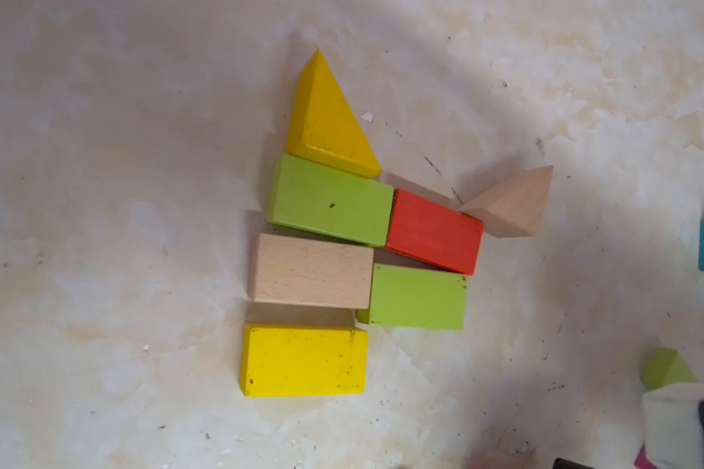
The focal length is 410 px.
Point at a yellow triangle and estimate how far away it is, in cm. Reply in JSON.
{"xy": [330, 116], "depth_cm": 18.1}
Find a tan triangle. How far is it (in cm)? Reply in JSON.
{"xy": [514, 205], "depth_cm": 22.3}
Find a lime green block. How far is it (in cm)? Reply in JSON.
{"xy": [330, 202], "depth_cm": 19.8}
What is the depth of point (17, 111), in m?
0.161
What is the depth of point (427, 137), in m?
0.234
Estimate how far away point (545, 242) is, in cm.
27.2
